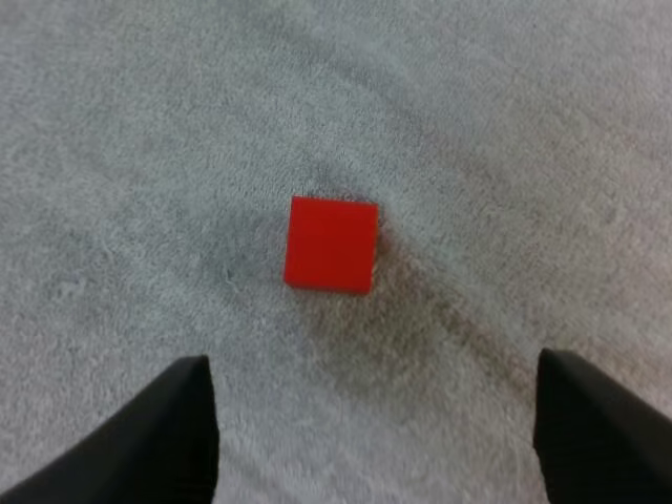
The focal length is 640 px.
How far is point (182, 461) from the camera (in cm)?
9.7
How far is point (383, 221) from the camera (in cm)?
32.3
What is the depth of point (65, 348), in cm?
31.1
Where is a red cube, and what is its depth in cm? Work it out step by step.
Location: (332, 233)
Endpoints: (326, 289), (335, 201)
Apparent size = sqrt((335 - 326)**2 + (289 - 201)**2) = 88 px
Actual size ~ 4.0 cm
Distance from the camera = focal length * actual size / apparent size = 640 * 4.0 / 88 = 29.1 cm
